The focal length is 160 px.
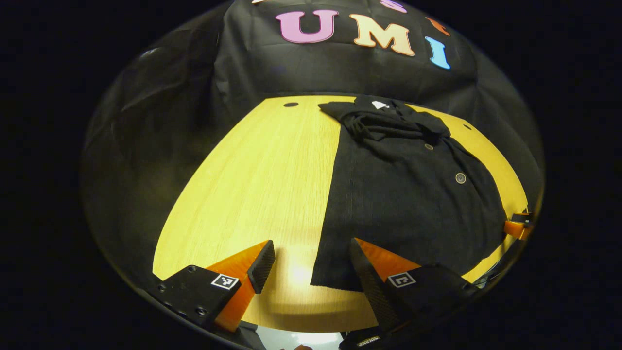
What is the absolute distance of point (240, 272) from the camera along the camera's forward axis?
0.252 feet

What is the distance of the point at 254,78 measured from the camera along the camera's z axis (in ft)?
2.042

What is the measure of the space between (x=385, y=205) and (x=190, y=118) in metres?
0.635

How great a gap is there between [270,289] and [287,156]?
0.226m

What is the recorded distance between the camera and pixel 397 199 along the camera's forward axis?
0.179 metres

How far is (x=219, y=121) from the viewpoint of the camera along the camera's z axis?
1.952 feet

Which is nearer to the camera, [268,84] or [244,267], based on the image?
[244,267]

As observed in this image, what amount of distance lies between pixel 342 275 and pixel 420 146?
0.293 meters

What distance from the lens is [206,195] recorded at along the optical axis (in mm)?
203

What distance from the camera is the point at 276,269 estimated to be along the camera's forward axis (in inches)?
5.10

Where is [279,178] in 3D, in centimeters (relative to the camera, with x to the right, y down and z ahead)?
(-4.6, 0.3, 22.5)

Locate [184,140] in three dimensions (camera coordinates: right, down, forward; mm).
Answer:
(-425, -137, 377)

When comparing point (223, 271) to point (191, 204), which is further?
point (191, 204)

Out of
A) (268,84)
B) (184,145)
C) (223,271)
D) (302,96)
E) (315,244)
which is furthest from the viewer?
(268,84)

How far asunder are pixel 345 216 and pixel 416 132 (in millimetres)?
257

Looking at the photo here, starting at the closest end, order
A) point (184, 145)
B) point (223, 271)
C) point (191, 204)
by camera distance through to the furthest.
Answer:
point (223, 271), point (191, 204), point (184, 145)

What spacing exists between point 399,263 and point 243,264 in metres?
0.115

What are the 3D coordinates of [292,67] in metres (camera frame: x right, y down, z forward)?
(-0.089, -0.610, 0.578)

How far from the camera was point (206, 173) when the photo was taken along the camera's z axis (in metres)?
0.241

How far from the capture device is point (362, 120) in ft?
0.899

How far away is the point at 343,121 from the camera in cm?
31.9

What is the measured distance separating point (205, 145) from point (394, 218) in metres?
0.657

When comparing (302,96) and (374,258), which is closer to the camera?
(374,258)
